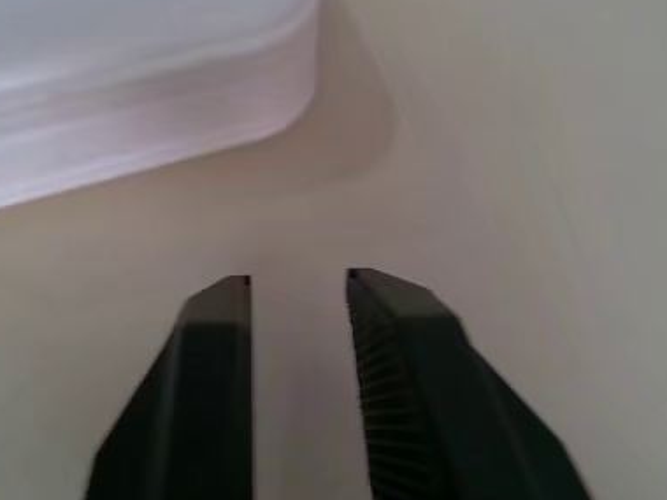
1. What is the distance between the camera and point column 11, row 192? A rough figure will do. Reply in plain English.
Its depth is about 0.11 meters.
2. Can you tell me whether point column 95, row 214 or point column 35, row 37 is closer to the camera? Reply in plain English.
Point column 35, row 37 is closer.
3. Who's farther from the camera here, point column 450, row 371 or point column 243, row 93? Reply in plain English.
Point column 243, row 93 is further.
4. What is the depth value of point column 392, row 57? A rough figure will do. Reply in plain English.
Roughly 0.14 meters.
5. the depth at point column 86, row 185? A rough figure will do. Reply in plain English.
It's 0.12 meters away.
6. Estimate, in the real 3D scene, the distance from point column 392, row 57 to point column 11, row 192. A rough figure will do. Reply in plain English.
I get 0.08 meters.
